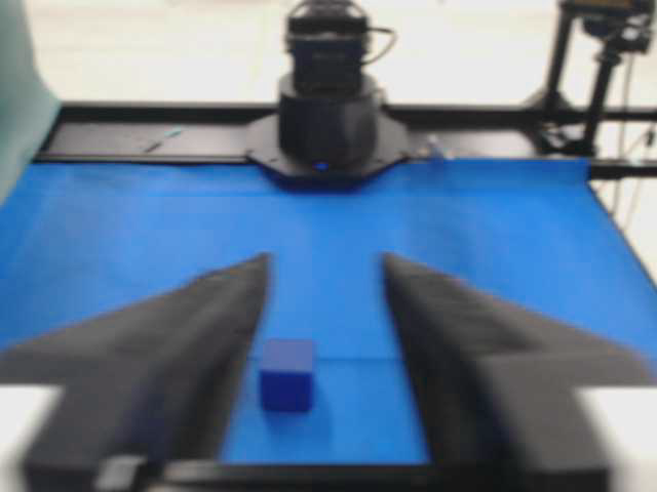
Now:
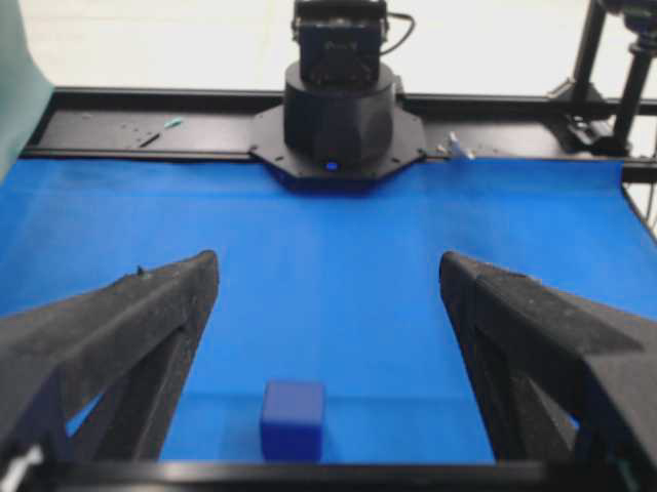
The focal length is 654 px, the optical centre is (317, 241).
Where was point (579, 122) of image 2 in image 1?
[550, 128]
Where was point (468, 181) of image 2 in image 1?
[447, 179]
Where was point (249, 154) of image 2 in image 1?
[246, 157]
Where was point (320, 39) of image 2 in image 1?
[310, 51]
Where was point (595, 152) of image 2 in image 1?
[565, 153]
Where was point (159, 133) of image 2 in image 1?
[161, 141]
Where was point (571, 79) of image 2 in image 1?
[542, 88]
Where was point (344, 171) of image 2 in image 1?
[333, 171]
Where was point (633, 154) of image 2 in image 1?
[601, 155]
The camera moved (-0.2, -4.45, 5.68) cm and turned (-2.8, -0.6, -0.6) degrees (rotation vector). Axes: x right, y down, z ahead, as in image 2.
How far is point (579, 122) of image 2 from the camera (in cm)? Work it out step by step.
Match in image 1: (550, 128)
Lens distortion: small
Without the rotation = (550, 128) rotated by (2.8, 0.6, 0.6) degrees = (561, 97)
Shift in y = 97 - 122 = -25 px
Pixels from centre = 97 - 241 = -144 px
Depth = (focal length × move down - pixels from centre × move ahead) / shift = (654 × (-4.45) - (-144) × 5.68) / (-25) = (-2910.3 - (-817.92)) / (-25) = -2092.38 / (-25) = 83.7 cm
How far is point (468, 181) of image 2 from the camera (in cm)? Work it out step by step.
Match in image 1: (447, 179)
Lens distortion: small
Without the rotation = (447, 179) rotated by (2.8, 0.6, 0.6) degrees = (456, 148)
Shift in y = 148 - 181 = -33 px
Pixels from centre = 148 - 241 = -93 px
Depth = (focal length × move down - pixels from centre × move ahead) / shift = (654 × (-4.45) - (-93) × 5.68) / (-33) = (-2910.3 - (-528.24)) / (-33) = -2382.06 / (-33) = 72.2 cm
